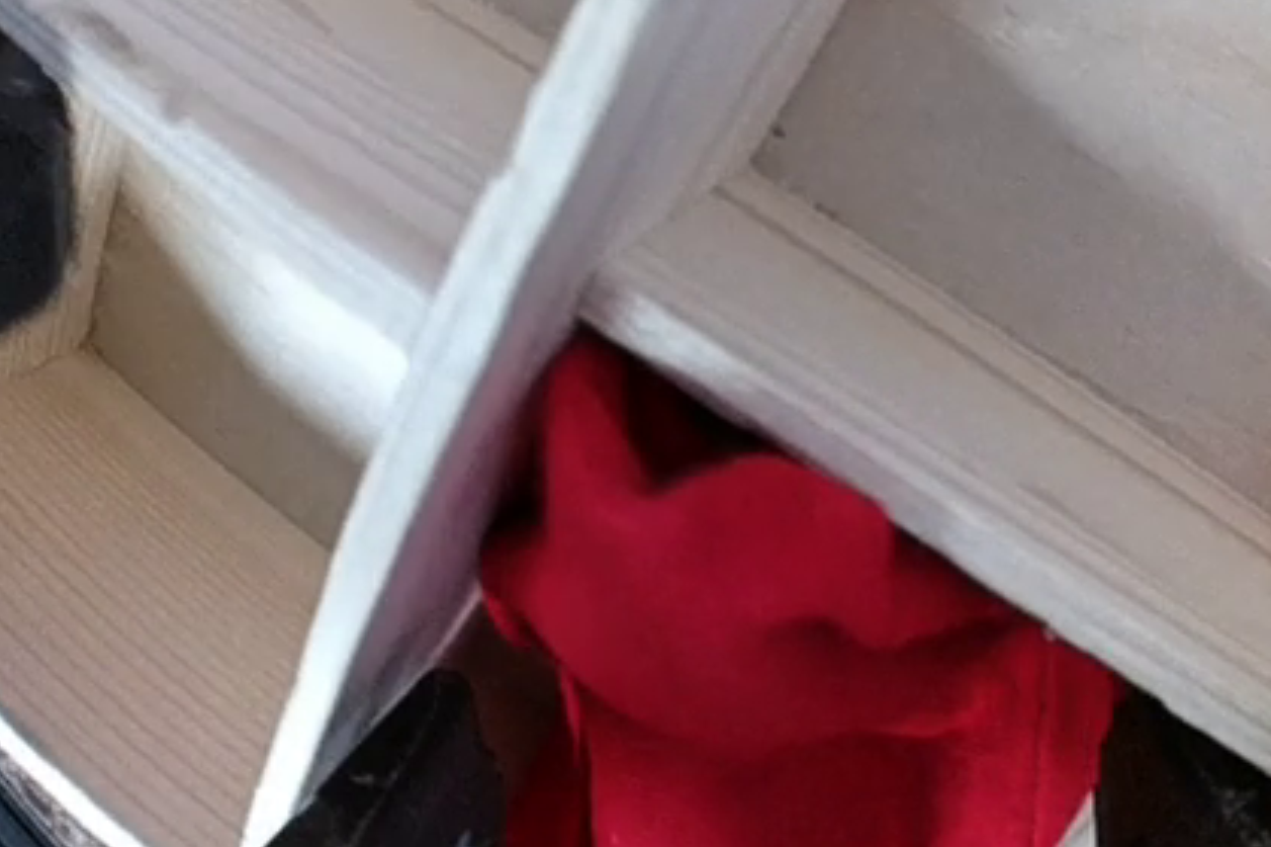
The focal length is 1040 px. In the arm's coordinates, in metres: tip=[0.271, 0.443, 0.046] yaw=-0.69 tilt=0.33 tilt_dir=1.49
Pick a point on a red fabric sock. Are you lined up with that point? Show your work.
Red fabric sock: at (690, 590)
Where the gripper would land: (806, 704)
Gap right in the picture ≈ -0.005 m
Gap up in the picture ≈ 0.020 m
Picture right, in the arm's axes = (cos(yaw), sin(yaw)) = (cos(-0.69), sin(-0.69)) = (0.771, -0.637)
Picture up, in the arm's axes = (-sin(yaw), cos(yaw)) = (0.637, 0.771)
Move = gap right × picture right + gap up × picture up = -0.005 × (0.771, -0.637) + 0.020 × (0.637, 0.771) = (0.009, 0.019) m
New position = tip + move = (0.271, 0.443) + (0.009, 0.019) = (0.280, 0.462) m
Length of the move = √(0.009² + 0.019²) = 0.021 m
Lined up (within 0.02 m)? 0.021 ≥ 0.02, so no
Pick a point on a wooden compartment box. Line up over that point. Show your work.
Wooden compartment box: at (960, 19)
Where the gripper would land: (806, 704)
Gap right in the picture ≈ 0.008 m
Gap up in the picture ≈ 0.052 m
Picture right, in the arm's axes = (cos(yaw), sin(yaw)) = (cos(-0.69), sin(-0.69)) = (0.771, -0.637)
Picture up, in the arm's axes = (-sin(yaw), cos(yaw)) = (0.637, 0.771)
Move = gap right × picture right + gap up × picture up = 0.008 × (0.771, -0.637) + 0.052 × (0.637, 0.771) = (0.039, 0.035) m
New position = tip + move = (0.271, 0.443) + (0.039, 0.035) = (0.310, 0.478) m
Length of the move = √(0.039² + 0.035²) = 0.052 m
Lined up to begin with (within 0.02 m)? 0.052 ≥ 0.02, so no
